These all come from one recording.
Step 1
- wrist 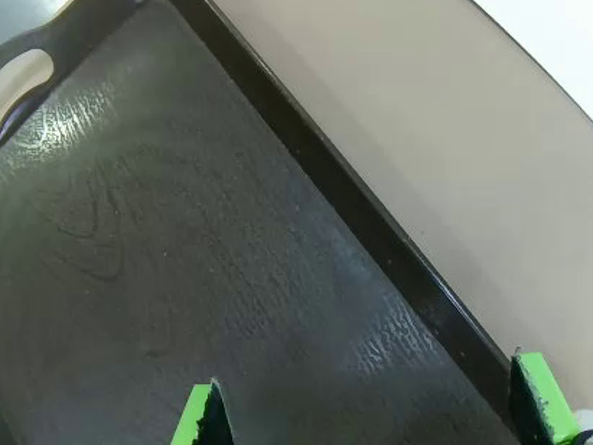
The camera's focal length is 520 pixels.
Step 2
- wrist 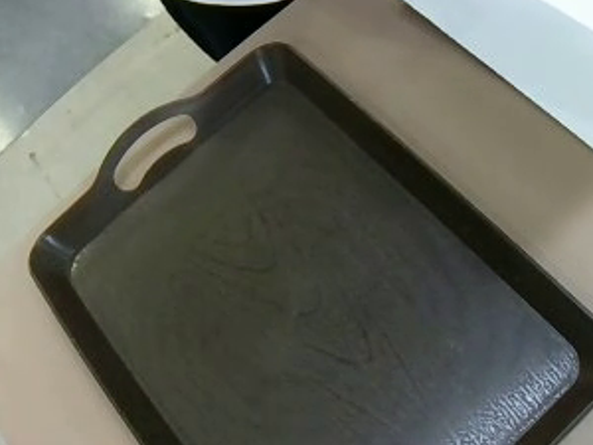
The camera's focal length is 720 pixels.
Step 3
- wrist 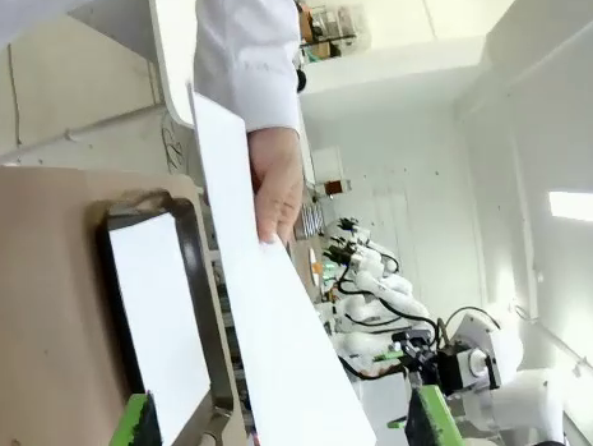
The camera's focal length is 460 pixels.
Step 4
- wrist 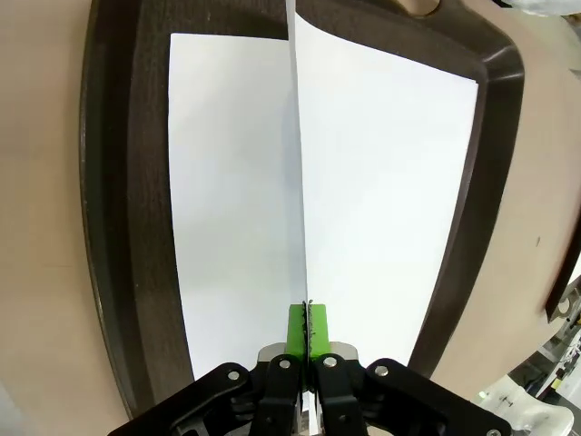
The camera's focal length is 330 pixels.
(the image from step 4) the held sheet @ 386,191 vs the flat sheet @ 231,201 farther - The held sheet
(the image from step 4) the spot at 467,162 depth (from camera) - 23.9 cm
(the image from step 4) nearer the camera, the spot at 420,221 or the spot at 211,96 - The spot at 211,96
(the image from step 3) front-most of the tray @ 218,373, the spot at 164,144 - The tray @ 218,373
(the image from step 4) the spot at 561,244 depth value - 42.7 cm
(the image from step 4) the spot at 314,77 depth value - 16.5 cm
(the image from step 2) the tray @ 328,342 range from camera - 50.7 cm
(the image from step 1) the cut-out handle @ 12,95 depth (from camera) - 30.5 cm
